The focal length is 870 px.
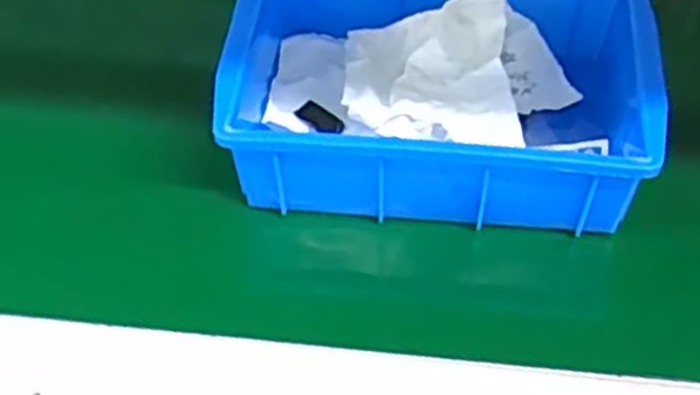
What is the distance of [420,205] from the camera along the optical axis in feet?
1.368

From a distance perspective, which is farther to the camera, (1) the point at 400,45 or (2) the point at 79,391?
(1) the point at 400,45

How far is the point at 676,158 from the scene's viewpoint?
63.8cm

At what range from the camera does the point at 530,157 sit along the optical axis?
376 millimetres

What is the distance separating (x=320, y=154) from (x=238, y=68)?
0.188 feet

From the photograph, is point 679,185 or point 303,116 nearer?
point 303,116

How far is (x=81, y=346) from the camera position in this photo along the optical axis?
1.305ft

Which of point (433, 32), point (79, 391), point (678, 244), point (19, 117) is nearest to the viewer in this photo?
point (79, 391)

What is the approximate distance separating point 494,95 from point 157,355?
0.200 m

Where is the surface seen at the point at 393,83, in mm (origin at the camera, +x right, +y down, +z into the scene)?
(22, -57, 434)

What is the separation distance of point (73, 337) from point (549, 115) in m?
0.255

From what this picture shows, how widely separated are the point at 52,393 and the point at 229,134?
0.435 ft

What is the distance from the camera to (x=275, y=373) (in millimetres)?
384

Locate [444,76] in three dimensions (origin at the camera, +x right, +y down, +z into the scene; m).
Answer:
(0.047, -0.061, 0.432)

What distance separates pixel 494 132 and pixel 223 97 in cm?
12.9

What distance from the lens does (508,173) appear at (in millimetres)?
384

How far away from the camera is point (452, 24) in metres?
0.425

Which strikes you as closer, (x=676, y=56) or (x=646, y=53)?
(x=646, y=53)

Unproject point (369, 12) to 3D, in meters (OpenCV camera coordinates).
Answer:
(0.011, -0.100, 0.468)

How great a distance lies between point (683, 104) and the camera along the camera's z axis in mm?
633

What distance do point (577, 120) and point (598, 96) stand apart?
17 millimetres

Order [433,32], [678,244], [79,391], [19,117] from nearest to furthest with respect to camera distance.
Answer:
[79,391] → [433,32] → [19,117] → [678,244]

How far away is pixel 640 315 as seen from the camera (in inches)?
25.70
